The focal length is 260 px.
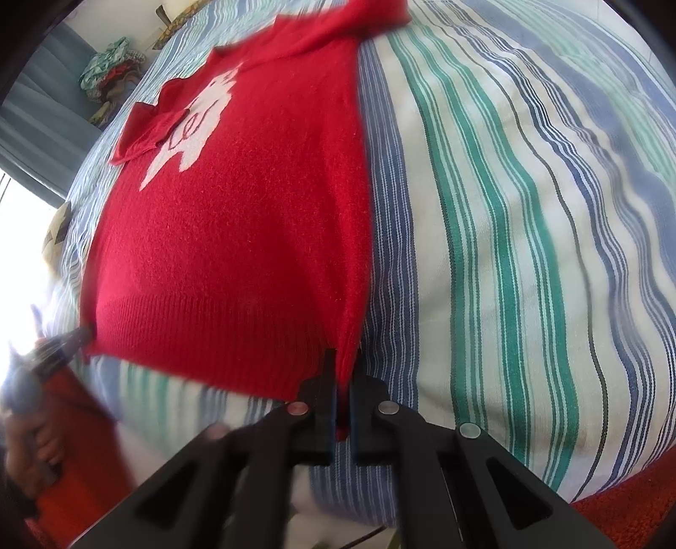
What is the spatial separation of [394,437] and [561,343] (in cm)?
6.8

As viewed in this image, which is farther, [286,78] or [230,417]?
[286,78]

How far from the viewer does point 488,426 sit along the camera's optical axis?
6.9 centimetres

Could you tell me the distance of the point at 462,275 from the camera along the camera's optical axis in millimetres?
89

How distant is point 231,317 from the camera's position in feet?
0.37

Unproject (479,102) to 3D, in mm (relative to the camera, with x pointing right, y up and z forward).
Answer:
(81, 101, 110)

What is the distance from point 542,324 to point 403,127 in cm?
11.2

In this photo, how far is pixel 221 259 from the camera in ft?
0.41

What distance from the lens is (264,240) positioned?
4.67 inches

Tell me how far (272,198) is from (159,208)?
4.56 inches

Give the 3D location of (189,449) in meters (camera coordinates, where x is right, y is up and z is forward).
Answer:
(-0.042, -0.048, 0.052)

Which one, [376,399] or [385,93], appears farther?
[385,93]

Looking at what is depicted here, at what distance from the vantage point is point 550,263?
0.249ft

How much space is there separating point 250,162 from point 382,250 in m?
0.10

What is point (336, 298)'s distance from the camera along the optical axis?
0.332 feet

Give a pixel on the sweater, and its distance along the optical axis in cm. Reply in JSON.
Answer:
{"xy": [236, 228], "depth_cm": 12.6}

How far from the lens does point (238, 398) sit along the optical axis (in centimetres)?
10.2
